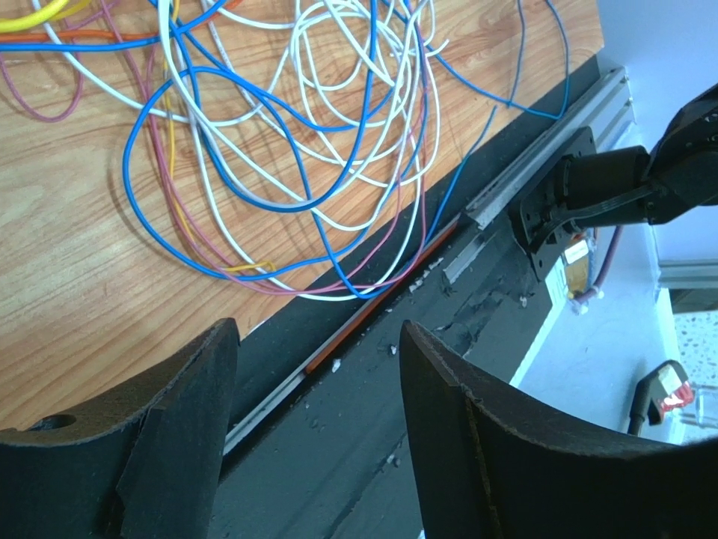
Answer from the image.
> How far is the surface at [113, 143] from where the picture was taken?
About 15.7 cm
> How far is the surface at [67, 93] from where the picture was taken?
About 14.6 cm
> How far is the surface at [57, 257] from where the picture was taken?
About 14.2 cm
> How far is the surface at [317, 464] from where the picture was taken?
About 21.8 cm
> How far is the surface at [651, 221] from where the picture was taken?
About 38.4 cm
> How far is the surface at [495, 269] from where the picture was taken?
About 35.3 cm
